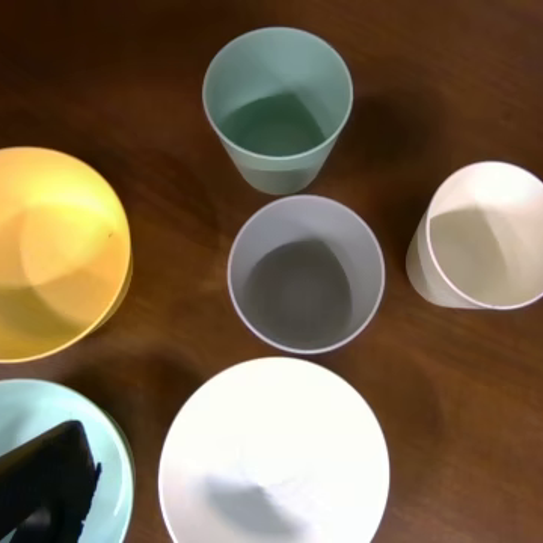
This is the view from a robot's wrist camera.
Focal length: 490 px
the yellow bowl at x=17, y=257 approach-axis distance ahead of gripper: 20.6 centimetres
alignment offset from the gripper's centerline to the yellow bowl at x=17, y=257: left by 19.6 centimetres, down by 5.3 centimetres
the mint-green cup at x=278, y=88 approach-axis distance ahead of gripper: 25.1 centimetres
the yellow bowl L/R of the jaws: left
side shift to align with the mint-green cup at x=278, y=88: left by 3.3 centimetres
